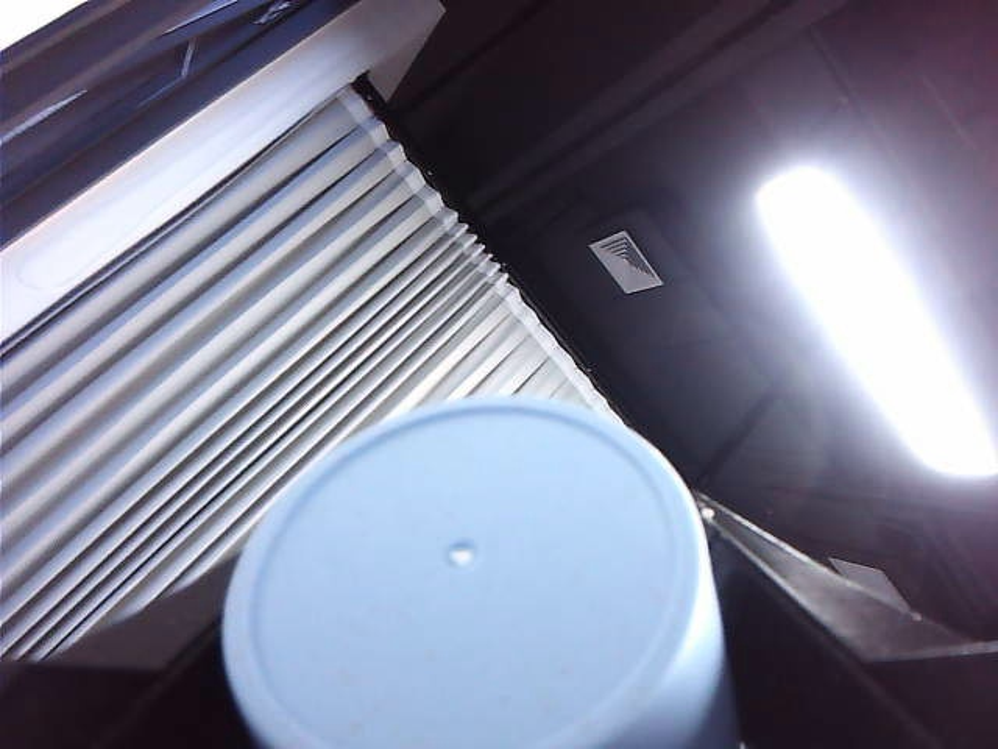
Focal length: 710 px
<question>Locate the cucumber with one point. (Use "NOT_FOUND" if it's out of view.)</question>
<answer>NOT_FOUND</answer>
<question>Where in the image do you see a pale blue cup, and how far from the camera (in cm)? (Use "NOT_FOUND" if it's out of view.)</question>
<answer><468, 576>, 8.5cm</answer>
